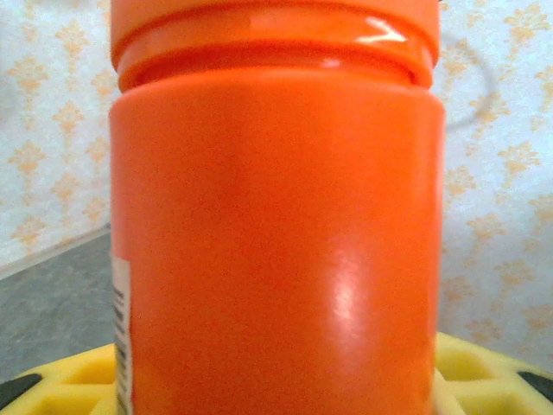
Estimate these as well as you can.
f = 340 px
Q1. How far back from the lens is point column 105, row 340 in m? Tell me briefly.
A1. Depth: 0.435 metres.

Q2. Tell me if point column 353, row 41 is beyond 0.02 metres from the camera.
A2. Yes.

Q3. What's the range from the camera to point column 479, row 93 in m? Tell me briefly.
A3. About 0.527 metres.

Q4. Say whether point column 249, row 258 is located less than 0.019 metres from the camera that shot this.
A4. No.

